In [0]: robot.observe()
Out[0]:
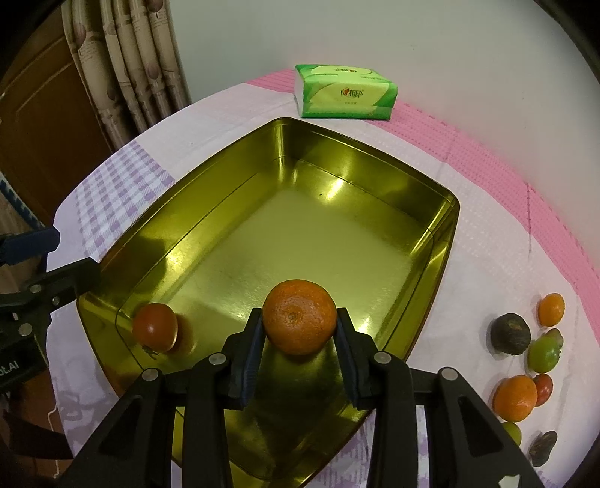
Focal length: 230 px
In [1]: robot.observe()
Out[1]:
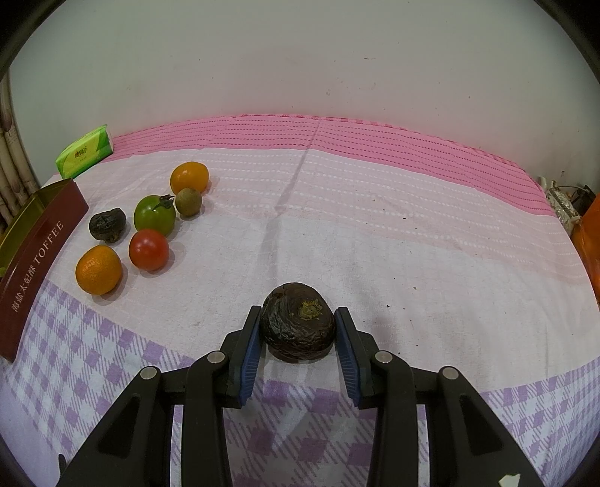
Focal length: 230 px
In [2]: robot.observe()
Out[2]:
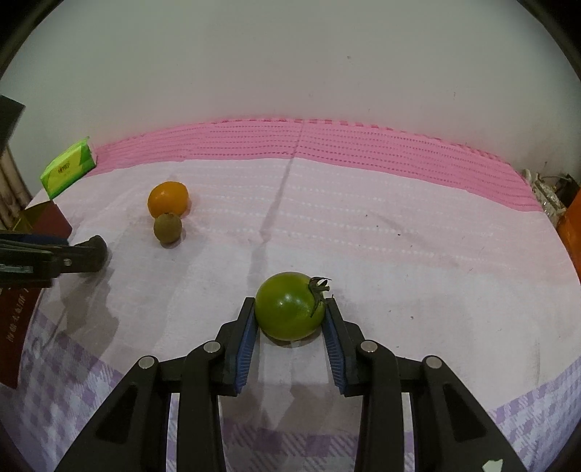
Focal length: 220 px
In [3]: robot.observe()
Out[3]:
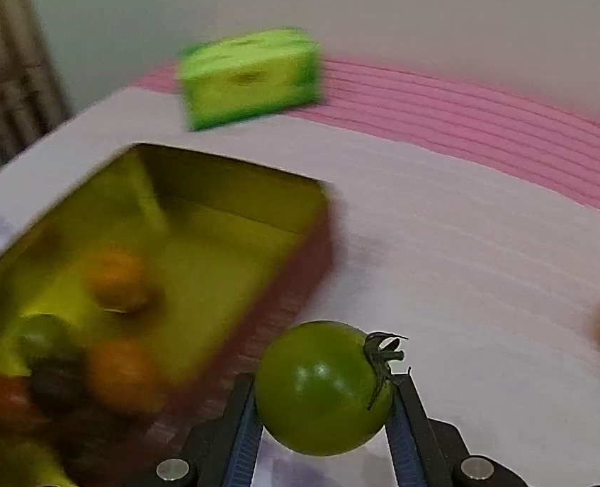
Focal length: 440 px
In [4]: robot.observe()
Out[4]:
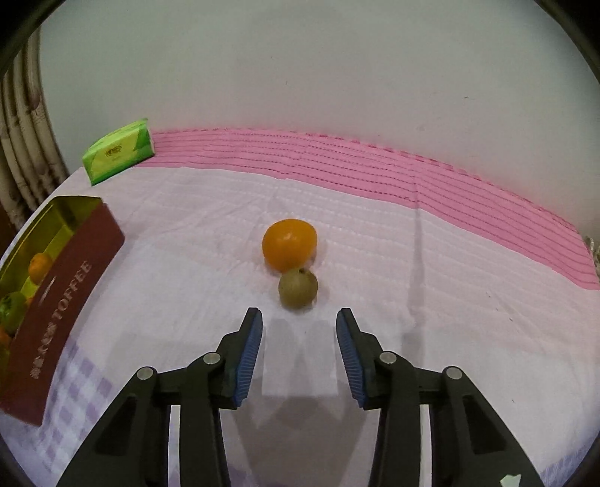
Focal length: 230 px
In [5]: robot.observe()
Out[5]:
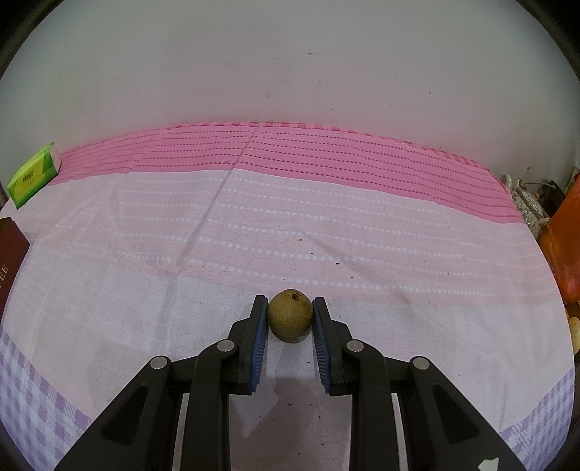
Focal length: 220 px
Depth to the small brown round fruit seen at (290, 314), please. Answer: 10.6 centimetres.
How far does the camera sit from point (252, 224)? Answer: 16.8 centimetres.
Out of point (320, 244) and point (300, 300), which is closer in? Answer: Point (300, 300).
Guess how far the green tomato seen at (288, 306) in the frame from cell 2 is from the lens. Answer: 9.9 centimetres.
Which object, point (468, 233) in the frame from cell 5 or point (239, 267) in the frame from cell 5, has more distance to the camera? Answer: Point (468, 233) in the frame from cell 5.
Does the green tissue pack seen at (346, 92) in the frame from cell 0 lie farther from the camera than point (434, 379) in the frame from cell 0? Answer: Yes.
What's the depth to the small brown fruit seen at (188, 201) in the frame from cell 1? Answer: 16.7 centimetres.
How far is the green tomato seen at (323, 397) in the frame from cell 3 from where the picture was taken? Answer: 9.6 centimetres.
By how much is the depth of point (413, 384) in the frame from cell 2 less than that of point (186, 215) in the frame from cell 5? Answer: 11.0 centimetres.
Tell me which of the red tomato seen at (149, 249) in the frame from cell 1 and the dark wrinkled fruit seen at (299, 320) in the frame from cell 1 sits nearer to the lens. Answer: The dark wrinkled fruit.
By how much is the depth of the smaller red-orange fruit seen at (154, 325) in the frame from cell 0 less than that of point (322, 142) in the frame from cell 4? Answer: 19.2 centimetres.
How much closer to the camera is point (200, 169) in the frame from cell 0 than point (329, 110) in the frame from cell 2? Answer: 16.4 centimetres.
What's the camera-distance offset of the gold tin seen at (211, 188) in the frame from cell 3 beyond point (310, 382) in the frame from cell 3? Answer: 18.9 centimetres.
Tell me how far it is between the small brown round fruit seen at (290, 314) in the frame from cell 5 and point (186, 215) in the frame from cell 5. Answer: 12.4 centimetres.
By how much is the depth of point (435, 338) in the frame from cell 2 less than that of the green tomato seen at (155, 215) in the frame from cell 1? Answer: 3.9 centimetres.
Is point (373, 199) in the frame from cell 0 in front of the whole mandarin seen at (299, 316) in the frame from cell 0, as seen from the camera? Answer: No.
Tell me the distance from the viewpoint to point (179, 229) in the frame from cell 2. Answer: 15.7 centimetres.
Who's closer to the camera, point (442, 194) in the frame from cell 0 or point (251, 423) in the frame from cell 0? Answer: Point (251, 423) in the frame from cell 0.
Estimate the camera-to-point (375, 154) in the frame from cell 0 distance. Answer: 16.3 centimetres.
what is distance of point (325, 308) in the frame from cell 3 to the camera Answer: 22.9 centimetres.
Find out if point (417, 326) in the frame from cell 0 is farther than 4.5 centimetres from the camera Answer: Yes.
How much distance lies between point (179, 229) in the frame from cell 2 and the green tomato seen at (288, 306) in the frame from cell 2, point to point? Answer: 11.0 centimetres.
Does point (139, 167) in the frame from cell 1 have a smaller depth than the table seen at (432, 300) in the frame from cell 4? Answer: No.
